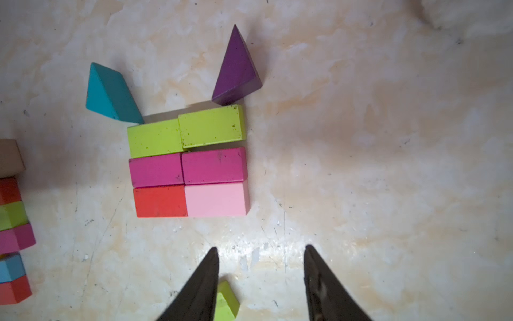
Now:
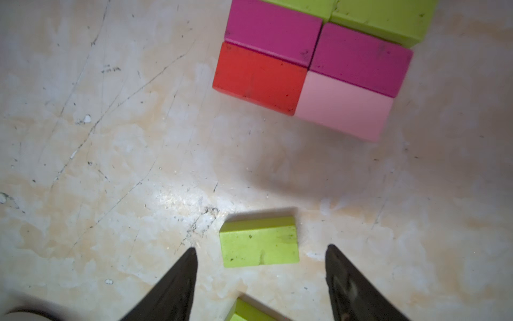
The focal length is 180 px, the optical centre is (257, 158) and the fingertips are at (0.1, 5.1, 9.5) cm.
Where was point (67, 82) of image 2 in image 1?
[70, 238]
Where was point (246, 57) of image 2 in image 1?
[148, 192]
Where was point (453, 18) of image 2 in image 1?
[266, 106]
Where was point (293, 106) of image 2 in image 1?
[185, 211]
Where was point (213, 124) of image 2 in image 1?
[153, 234]
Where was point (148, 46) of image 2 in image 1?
[103, 200]
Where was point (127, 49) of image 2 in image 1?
[93, 207]
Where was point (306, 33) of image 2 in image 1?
[174, 164]
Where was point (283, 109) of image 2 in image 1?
[180, 215]
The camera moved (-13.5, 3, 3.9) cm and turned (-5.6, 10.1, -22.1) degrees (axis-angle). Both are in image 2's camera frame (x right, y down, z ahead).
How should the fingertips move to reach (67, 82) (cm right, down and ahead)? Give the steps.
Same point in image 1: (70, 238)
Lens distortion: small
Without the rotation = (70, 238) rotated by (5.6, -10.1, 22.1) degrees = (-25, 136)
Parallax in x = -25 - 67 = -92 px
Pixels from centre = -25 - 257 = -282 px
Depth = (focal length * move right - pixels from centre * move ahead) / parallax = (180 * (-13.5) - (-282) * 3.9) / (-92) = (-2430 - (-1099.8)) / (-92) = -1330.2 / (-92) = 14.5 cm
Right of the camera ~ -15.4 cm
Down from the camera ~ -5.7 cm
Offset = (right, down, depth) - fingertips = (-15.4, -5.7, 14.5) - (0.1, 5.1, 9.5) = (-15.5, -10.8, 5.0) cm
Is that point where the fingertips would close? no
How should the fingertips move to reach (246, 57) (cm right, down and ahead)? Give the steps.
Same point in image 1: (148, 192)
Lens distortion: small
Without the rotation = (148, 192) rotated by (5.6, -10.1, 22.1) degrees = (98, 122)
Parallax in x = 98 - 246 = -148 px
Pixels from centre = 98 - 257 = -159 px
Depth = (focal length * move right - pixels from centre * move ahead) / parallax = (180 * (-13.5) - (-159) * 3.9) / (-148) = (-2430 - (-620.1)) / (-148) = -1809.9 / (-148) = 12.2 cm
Right of the camera ~ -0.7 cm
Down from the camera ~ -6.4 cm
Offset = (right, down, depth) - fingertips = (-0.7, -6.4, 12.2) - (0.1, 5.1, 9.5) = (-0.8, -11.5, 2.7) cm
Is that point where the fingertips would close? no
